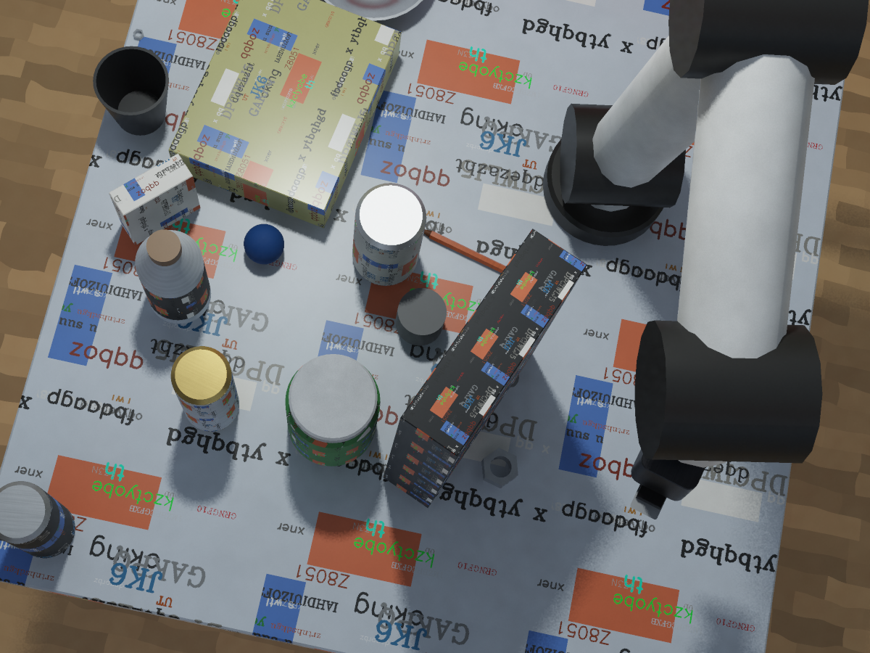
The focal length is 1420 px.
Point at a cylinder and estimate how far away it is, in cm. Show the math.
Position in the image: (420, 316)
Opposite edges: (414, 344), (427, 289)
Apparent span = sqrt((427 - 414)^2 + (344 - 289)^2) = 57 px
Real span: about 5.5 cm
Distance = focal length * real span / apparent span = 1420 * 5.5 / 57 = 137.0 cm
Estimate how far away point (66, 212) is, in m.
2.272
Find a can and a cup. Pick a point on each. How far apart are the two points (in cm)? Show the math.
Can: pixel (205, 388), depth: about 123.7 cm
Cup: pixel (133, 88), depth: about 143.7 cm
Gap across the image: about 31.4 cm
Depth gap = 143.7 - 123.7 = 20.0 cm
Straight-line distance = sqrt(gap across the image^2 + depth gap^2) = sqrt(31.4^2 + 20.0^2) = 37.2 cm
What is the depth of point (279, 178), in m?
1.377
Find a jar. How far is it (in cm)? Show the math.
Position in the image: (332, 409)
Opposite edges: (287, 414), (379, 405)
Apparent span = sqrt((379 - 287)^2 + (414 - 405)^2) = 92 px
Real span: about 8.2 cm
Distance = focal length * real span / apparent span = 1420 * 8.2 / 92 = 126.6 cm
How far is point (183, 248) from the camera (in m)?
1.269
